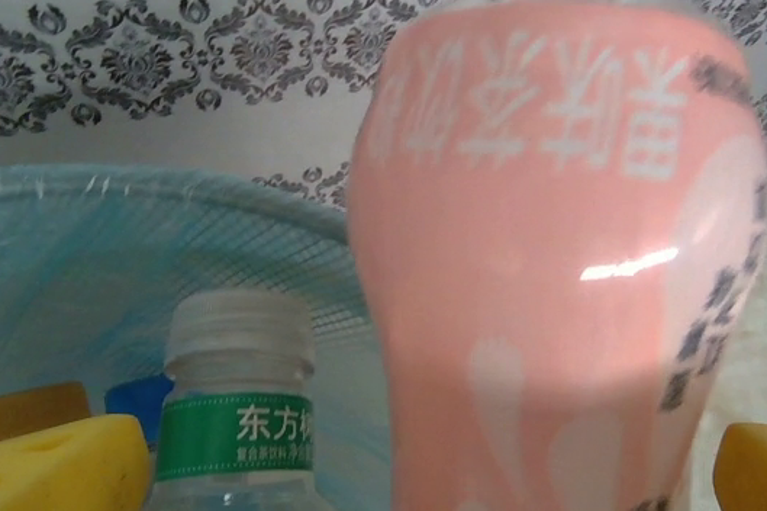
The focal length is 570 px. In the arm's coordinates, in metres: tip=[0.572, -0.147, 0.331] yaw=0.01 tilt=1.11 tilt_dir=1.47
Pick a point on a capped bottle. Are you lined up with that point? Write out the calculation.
Capped bottle: pixel (241, 469)
Going straight down, the gripper lands at: (431, 448)
Error right in the image ~ -0.034 m
Error up in the image ~ 0.008 m (as if seen from straight overhead; perspective puts the point's pixel below the landing spot)
Image right, in the arm's axes = (cos(yaw), sin(yaw)) = (cos(0.01), sin(0.01)) = (1.000, 0.010)
Image up, in the arm's axes = (-sin(yaw), cos(yaw)) = (-0.010, 1.000)
Move = error right * image right + error up * image up = -0.034 * (1.000, 0.010) + 0.008 * (-0.010, 1.000) = (-0.034, 0.008) m
Target = tip + move = (0.572, -0.147) + (-0.034, 0.008) = (0.538, -0.139) m
Distance to move = sqrt((-0.034)**2 + 0.008**2) = 0.035 m
Lined up (within 0.02 m)? 0.035 >= 0.02, so no
